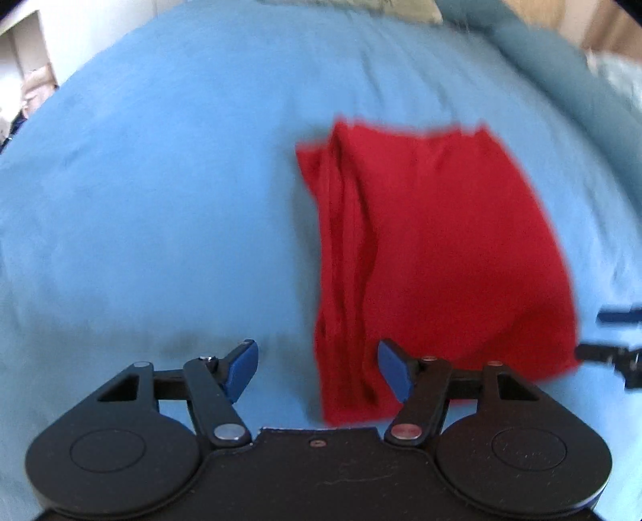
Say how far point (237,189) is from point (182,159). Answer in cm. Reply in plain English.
They're about 6.7 cm apart.
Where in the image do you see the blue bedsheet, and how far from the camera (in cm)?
(153,209), 19.4 cm
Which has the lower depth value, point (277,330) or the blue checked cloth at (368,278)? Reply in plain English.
The camera can't see the blue checked cloth from here.
